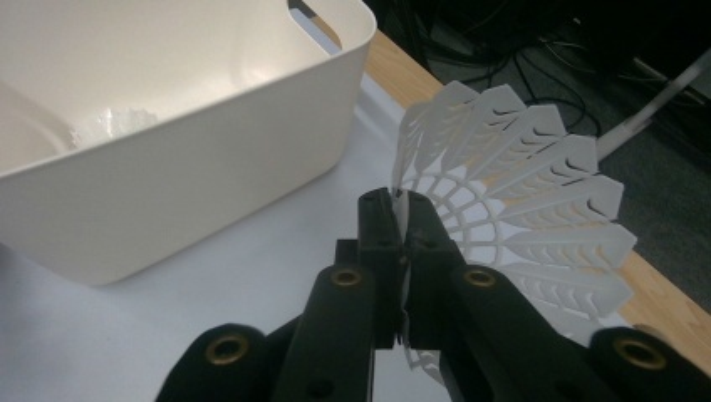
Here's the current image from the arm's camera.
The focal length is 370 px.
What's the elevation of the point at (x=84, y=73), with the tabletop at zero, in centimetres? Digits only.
5

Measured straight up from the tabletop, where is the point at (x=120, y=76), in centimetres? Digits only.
4

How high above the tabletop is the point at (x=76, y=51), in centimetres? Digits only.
7

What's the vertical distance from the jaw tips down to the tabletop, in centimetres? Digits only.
19

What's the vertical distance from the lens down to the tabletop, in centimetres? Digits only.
29

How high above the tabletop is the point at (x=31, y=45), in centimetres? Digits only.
8

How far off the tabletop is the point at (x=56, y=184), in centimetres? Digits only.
13

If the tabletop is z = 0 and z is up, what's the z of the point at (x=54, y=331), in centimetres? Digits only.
0

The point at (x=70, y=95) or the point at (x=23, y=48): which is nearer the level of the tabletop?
point at (x=70, y=95)

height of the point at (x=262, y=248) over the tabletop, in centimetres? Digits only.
0

